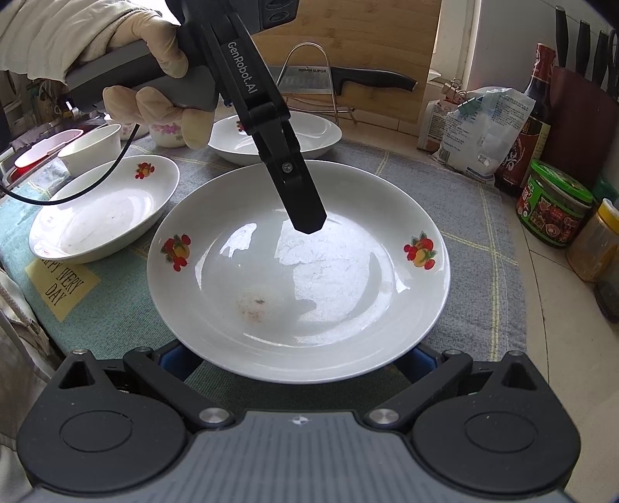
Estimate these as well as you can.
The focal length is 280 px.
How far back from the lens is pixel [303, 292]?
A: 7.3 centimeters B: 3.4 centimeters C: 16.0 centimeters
C
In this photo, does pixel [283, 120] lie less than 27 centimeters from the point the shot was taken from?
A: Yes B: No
A
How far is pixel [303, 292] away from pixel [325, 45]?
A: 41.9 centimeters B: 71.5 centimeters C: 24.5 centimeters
A
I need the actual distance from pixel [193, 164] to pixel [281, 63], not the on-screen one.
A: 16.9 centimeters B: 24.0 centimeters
B
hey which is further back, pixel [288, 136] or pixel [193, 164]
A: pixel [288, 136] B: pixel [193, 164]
B
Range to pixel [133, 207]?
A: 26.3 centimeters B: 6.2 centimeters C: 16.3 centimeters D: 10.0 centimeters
A
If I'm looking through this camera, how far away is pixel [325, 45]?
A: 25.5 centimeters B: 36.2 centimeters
B
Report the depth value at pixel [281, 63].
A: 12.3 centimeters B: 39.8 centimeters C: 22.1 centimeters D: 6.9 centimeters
B
